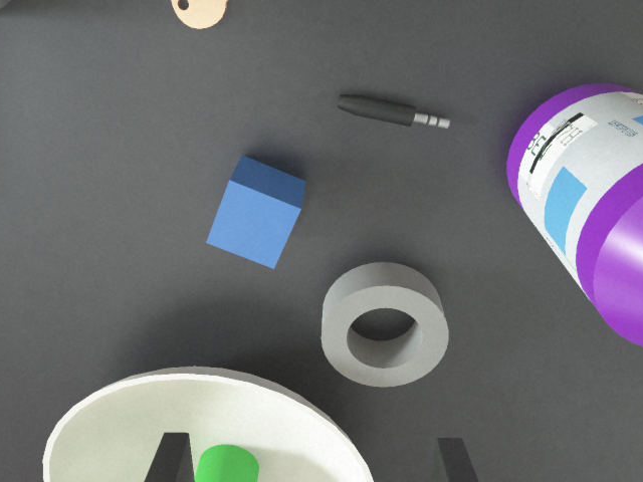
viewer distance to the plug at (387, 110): 7.6 in
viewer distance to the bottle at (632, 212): 5.1 in
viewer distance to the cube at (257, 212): 7.5 in
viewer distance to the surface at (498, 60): 7.5 in
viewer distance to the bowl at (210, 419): 10.7 in
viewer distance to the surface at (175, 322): 9.8 in
